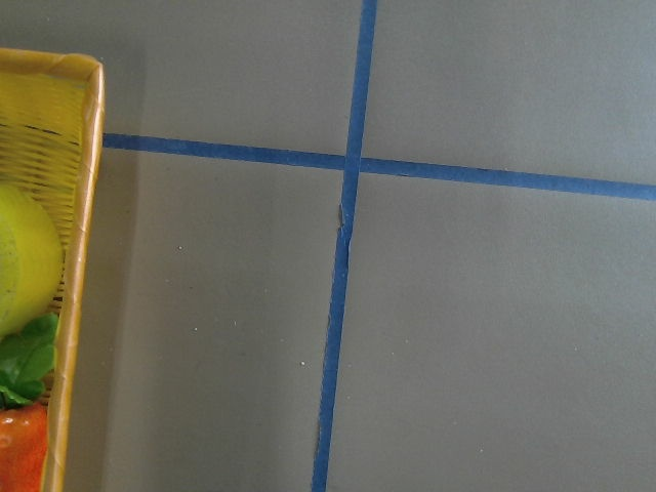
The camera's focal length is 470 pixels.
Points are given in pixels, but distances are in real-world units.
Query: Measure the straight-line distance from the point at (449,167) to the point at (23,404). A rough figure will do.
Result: 32 cm
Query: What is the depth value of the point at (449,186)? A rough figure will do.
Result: 33 cm
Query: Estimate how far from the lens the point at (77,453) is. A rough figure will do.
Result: 33 cm
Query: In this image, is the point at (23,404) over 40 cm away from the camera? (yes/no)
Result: no
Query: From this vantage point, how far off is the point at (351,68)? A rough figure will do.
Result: 33 cm
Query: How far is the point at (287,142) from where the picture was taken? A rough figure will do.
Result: 33 cm
